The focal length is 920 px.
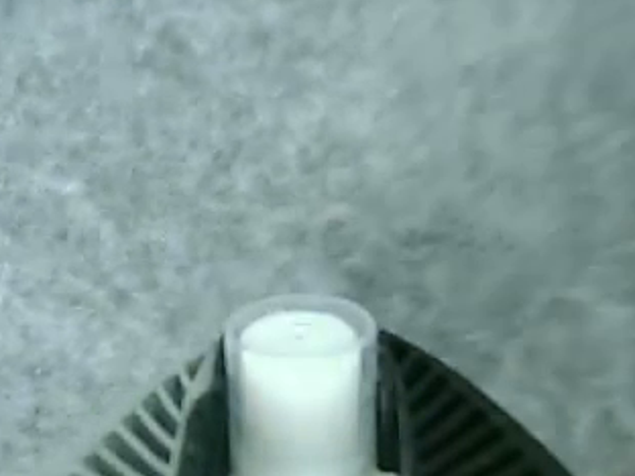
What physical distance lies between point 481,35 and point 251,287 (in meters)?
0.063

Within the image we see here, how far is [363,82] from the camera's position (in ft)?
0.538

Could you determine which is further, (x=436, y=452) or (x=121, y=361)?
(x=121, y=361)

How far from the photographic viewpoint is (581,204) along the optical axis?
173 mm

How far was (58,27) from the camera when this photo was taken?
16.0 cm

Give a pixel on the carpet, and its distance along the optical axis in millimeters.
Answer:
(564, 57), 163 millimeters

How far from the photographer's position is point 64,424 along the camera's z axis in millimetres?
185

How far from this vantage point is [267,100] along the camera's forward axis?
0.165m

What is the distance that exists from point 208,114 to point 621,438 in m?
0.108

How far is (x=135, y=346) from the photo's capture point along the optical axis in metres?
0.180

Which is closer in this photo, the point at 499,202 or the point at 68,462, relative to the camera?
the point at 68,462

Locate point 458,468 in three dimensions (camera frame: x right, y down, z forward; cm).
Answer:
(1.6, 2.6, 10.2)

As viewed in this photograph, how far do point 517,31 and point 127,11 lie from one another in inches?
2.65

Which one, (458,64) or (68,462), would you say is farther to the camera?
(458,64)

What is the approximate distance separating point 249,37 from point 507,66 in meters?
0.046

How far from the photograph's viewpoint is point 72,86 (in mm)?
163

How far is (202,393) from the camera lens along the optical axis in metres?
0.118

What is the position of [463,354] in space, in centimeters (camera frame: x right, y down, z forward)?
(2.9, 2.3, 18.3)
